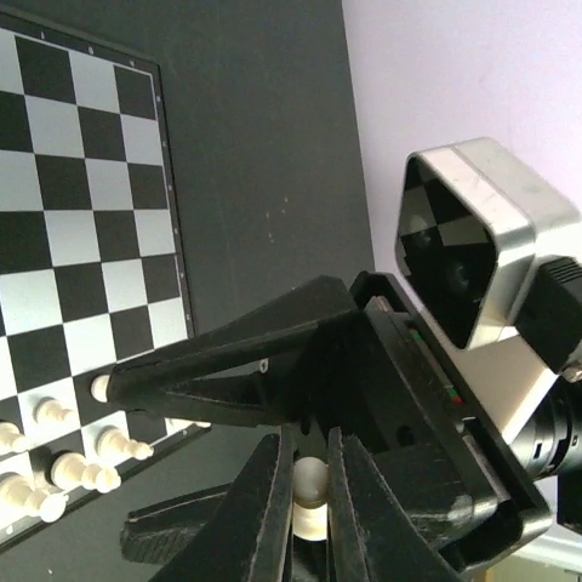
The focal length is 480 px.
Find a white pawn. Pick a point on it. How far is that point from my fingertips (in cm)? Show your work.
Where the fingertips would meet: at (311, 458), depth ~ 9.6 cm
White pawn: at (4, 439), depth ~ 23.3 cm
Forward = object depth - fingertip depth = 23.3 - 9.6 = 13.7 cm
Right of the fingertips ~ -15.1 cm
Down from the fingertips ~ 3.9 cm
Total distance = sqrt(forward**2 + right**2 + down**2) = sqrt(13.7**2 + (-15.1)**2 + 3.9**2) = 20.8 cm
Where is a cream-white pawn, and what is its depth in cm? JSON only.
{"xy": [13, 491], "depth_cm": 23.6}
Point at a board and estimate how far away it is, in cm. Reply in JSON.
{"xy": [52, 273], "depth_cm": 26.8}
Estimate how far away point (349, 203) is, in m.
0.65
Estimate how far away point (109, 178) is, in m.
0.30
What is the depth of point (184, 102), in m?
0.38
